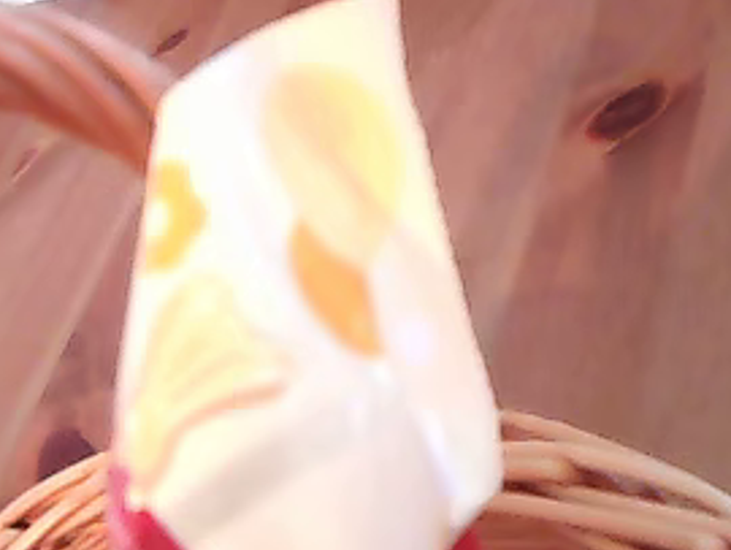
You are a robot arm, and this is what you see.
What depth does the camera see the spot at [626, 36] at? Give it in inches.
About 18.0 inches
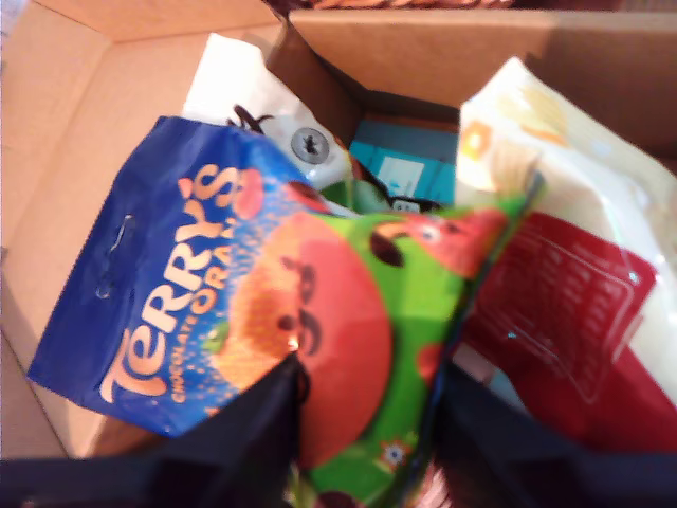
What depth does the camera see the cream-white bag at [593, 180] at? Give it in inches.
About 4.0 inches
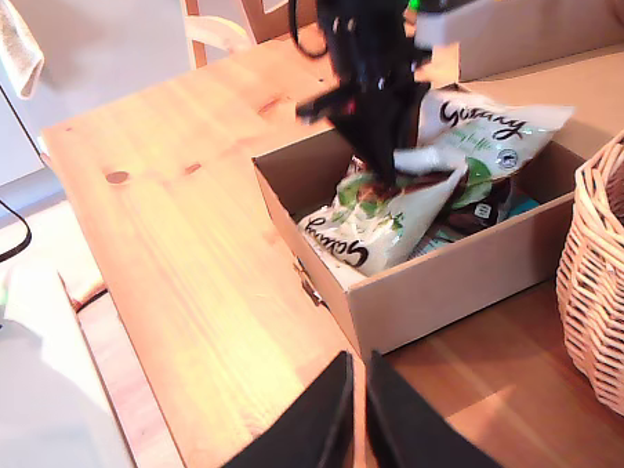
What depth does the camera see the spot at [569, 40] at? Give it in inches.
About 23.3 inches
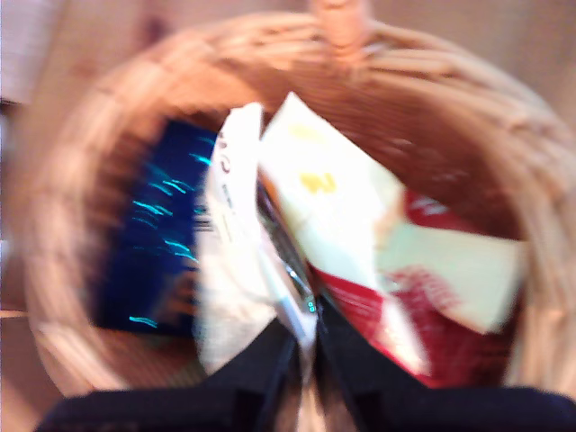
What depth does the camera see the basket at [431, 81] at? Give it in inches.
About 5.3 inches
